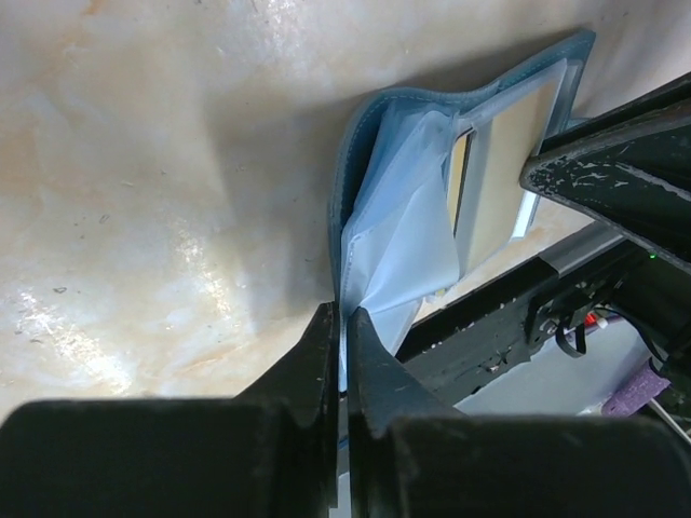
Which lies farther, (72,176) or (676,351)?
(676,351)

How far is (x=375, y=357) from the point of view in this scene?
9.9 cm

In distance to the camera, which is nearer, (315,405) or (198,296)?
(315,405)

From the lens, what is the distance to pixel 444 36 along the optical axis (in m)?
0.146

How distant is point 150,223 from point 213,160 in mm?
28

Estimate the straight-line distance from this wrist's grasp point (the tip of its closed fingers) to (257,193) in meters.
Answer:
0.049

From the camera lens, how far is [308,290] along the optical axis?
20.0 centimetres

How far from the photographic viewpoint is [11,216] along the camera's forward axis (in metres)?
0.118

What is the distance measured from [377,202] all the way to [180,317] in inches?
3.53

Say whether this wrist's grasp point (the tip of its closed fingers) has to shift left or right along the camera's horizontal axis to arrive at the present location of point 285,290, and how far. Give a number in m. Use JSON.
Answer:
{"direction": "left", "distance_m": 0.024}

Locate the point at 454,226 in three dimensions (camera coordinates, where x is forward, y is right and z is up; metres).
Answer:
(0.189, 0.044, 0.013)

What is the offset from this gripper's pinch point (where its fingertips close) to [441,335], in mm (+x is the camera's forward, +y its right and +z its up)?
(153, 63, -30)

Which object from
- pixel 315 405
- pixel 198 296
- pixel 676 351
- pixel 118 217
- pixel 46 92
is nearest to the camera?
pixel 315 405

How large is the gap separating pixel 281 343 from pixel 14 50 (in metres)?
0.153

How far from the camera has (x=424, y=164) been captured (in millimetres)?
140

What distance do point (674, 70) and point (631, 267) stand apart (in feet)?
0.550

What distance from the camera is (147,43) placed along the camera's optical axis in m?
0.107

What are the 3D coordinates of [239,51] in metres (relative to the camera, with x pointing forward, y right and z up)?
(0.119, -0.027, 0.053)

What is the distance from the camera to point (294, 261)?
0.183m

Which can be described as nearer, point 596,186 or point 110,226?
point 110,226

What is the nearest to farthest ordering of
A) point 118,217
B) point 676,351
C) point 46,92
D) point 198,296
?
point 46,92 → point 118,217 → point 198,296 → point 676,351

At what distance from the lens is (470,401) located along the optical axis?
413 millimetres

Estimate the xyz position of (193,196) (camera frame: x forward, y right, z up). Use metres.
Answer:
(0.141, -0.046, 0.019)

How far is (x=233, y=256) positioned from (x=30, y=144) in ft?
0.235

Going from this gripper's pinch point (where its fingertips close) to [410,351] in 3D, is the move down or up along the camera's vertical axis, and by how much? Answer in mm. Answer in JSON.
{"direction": "down", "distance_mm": 39}

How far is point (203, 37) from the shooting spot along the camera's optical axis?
0.368 feet

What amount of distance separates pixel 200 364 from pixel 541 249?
8.25 inches
